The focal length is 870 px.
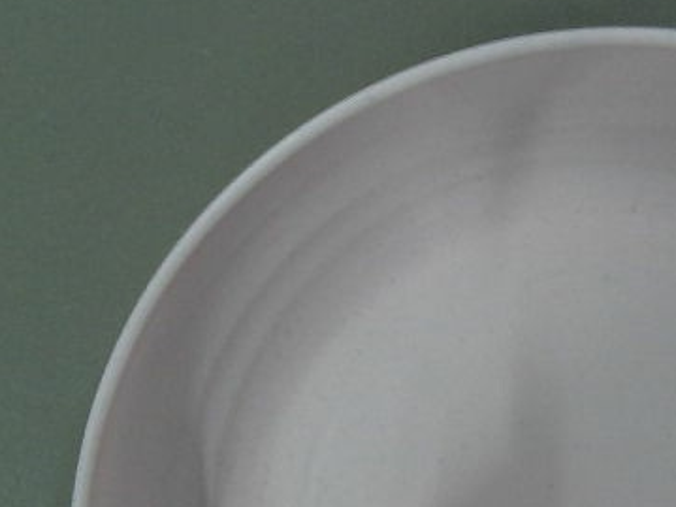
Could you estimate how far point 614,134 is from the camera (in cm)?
16.4

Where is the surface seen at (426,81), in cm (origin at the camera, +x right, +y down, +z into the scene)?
(1.6, -3.0, 15.6)

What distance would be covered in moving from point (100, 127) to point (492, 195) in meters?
0.086

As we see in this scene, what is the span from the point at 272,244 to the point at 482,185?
0.043 m

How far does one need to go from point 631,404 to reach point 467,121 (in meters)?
0.067

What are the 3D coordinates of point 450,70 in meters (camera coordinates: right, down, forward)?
(0.020, -0.032, 0.155)

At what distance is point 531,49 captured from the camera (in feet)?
0.499

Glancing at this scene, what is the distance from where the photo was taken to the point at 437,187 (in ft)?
0.565

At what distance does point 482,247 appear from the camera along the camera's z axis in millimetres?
177

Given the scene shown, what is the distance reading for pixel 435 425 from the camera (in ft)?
0.590

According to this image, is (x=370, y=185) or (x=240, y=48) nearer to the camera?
(x=370, y=185)

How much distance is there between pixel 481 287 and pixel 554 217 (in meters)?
0.020

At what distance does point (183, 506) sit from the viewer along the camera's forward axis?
0.597 ft

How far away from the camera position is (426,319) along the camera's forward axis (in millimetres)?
179

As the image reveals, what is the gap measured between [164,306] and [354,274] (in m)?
0.038

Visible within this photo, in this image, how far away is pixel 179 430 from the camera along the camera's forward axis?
0.178 meters

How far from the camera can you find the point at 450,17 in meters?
0.182

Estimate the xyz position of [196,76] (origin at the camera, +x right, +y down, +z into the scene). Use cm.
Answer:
(-3.0, -3.7, 19.1)

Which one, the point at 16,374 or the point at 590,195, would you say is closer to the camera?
the point at 590,195

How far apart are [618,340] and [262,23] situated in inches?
3.90

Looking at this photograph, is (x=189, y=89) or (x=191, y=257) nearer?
(x=191, y=257)
